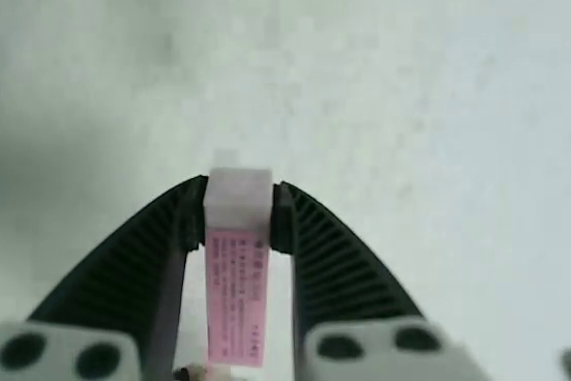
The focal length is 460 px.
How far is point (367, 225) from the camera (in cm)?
23.3
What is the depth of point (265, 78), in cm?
20.4
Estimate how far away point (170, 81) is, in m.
0.206
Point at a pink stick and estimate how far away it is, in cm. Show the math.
Pixel: (236, 283)
Edges: (204, 265), (268, 268)
Size in the image = sqrt((268 - 204)^2 + (268 - 265)^2) = 64 px
Physical size: about 1.8 cm
Depth = focal length * physical size / size in the image = 460 * 1.8 / 64 = 12.9 cm
